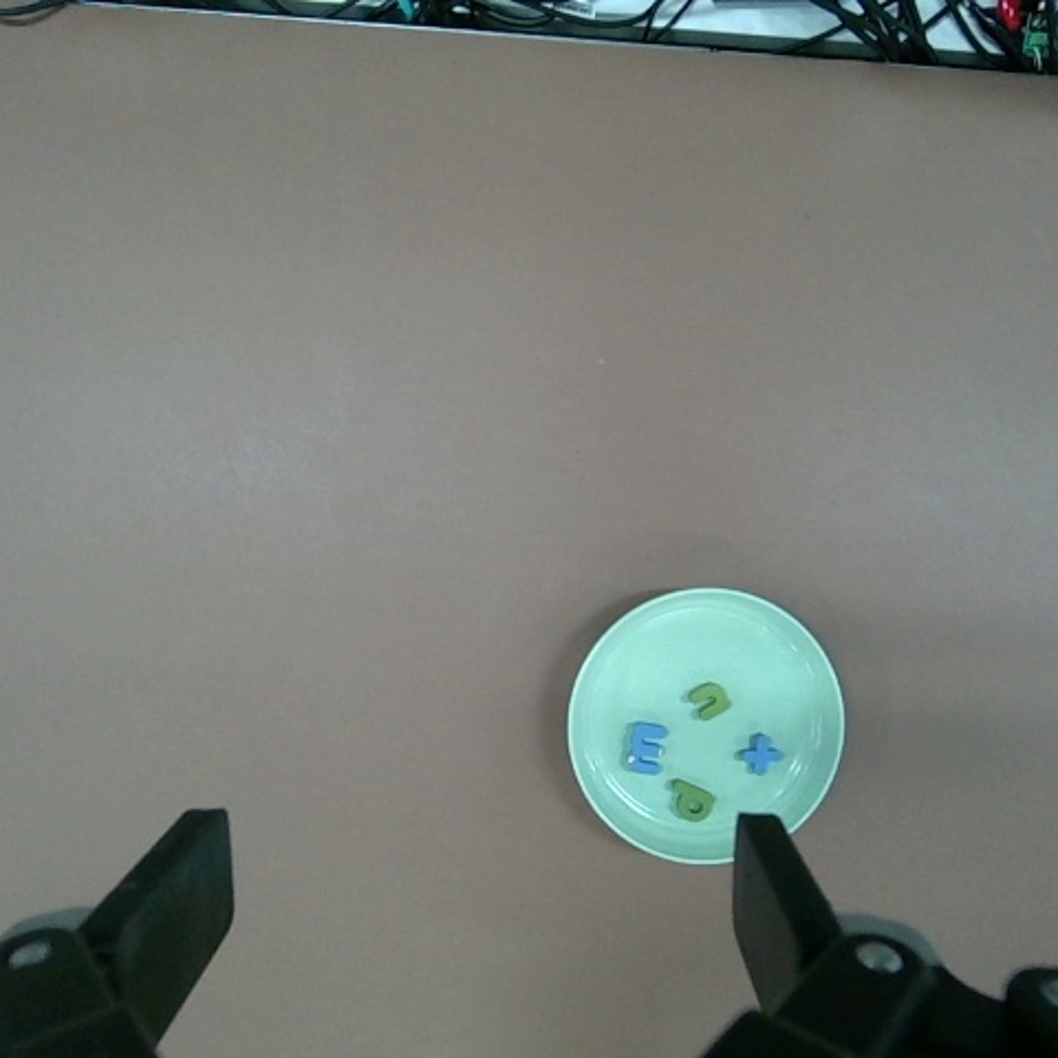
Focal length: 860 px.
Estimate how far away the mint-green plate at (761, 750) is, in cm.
61.7
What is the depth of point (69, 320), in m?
0.625
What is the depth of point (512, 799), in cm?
63.7
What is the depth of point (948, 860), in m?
0.644
